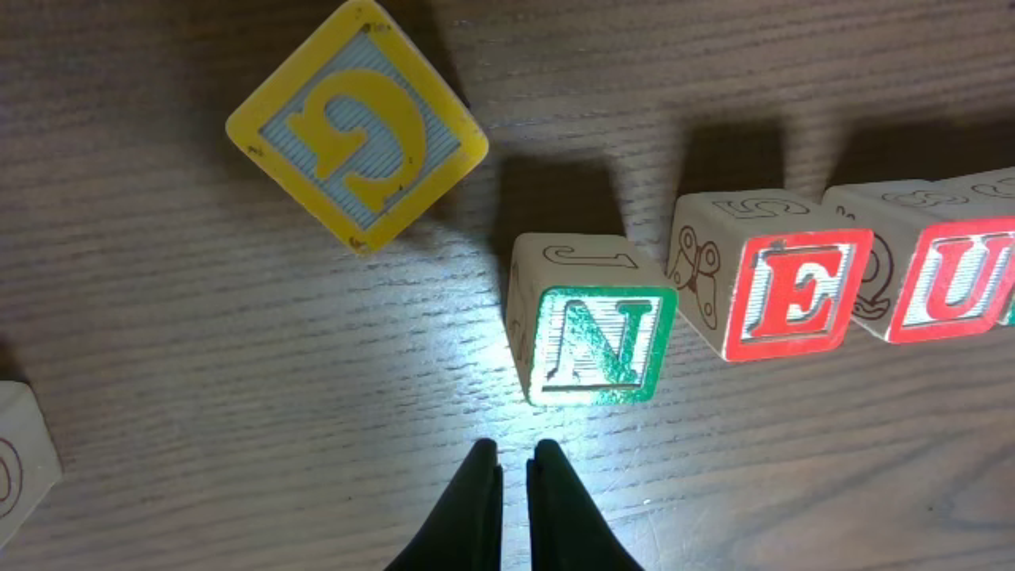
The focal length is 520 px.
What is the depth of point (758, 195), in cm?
12.5
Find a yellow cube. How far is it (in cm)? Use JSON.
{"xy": [354, 126], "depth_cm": 8.0}
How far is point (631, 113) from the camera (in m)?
0.12
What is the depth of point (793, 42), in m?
0.12
